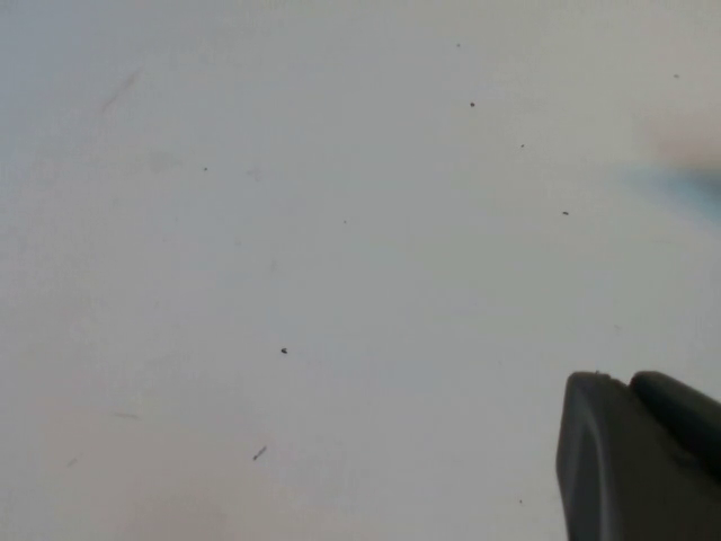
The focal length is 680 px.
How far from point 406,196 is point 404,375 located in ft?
0.378

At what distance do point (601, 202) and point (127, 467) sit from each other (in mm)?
254

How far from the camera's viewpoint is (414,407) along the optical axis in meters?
0.270

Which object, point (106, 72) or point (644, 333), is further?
point (106, 72)

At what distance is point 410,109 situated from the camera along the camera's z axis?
1.360ft

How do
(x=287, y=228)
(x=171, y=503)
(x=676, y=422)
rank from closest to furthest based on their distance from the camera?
(x=676, y=422)
(x=171, y=503)
(x=287, y=228)

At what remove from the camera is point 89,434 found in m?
0.273

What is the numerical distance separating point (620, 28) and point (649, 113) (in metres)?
0.113

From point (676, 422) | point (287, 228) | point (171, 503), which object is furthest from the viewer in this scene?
point (287, 228)

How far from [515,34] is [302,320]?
291mm

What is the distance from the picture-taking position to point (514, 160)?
0.376 meters

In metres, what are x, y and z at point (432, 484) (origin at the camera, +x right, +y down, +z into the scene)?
(0.027, 0.074, 0.246)

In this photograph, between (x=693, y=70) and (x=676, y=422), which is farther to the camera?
(x=693, y=70)

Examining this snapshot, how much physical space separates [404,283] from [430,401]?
66mm

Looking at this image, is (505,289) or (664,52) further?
(664,52)

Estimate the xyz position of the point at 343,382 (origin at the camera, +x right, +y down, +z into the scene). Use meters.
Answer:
(-0.005, 0.043, 0.281)

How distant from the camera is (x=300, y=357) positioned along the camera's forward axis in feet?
0.958

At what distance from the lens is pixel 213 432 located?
0.269 metres

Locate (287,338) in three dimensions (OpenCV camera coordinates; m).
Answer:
(-0.030, 0.026, 0.300)

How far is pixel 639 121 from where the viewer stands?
0.395 metres

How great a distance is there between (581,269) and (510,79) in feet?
0.560

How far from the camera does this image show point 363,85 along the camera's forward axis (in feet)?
1.428

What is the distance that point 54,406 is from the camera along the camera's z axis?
0.284 metres
